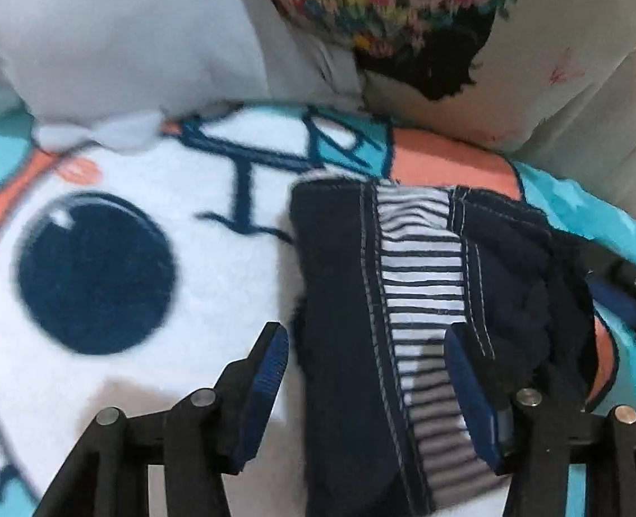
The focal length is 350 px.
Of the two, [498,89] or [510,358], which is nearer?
[510,358]

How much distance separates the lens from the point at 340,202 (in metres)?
0.150

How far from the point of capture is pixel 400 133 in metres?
0.268

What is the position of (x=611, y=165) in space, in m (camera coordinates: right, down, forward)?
(0.382, -0.121, 0.321)

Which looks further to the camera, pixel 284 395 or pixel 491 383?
pixel 284 395

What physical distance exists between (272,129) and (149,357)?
0.169m

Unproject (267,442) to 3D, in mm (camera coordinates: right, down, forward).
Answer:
(-23, 76, 129)

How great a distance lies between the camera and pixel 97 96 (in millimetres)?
171

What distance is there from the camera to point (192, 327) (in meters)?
0.149

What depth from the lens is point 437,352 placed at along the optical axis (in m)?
0.119

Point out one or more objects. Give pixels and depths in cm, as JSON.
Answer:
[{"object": "blanket", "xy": [90, 396], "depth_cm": 11.7}, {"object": "pillows", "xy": [566, 31], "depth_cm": 14.3}]

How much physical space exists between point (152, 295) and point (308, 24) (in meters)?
0.197

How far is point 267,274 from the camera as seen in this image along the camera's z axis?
0.175m

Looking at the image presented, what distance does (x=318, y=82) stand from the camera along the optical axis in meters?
0.241

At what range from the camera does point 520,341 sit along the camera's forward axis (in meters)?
0.127

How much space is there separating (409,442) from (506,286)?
0.268 feet

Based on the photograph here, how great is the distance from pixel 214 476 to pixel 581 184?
0.497 m

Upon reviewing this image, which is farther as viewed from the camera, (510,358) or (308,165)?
(308,165)
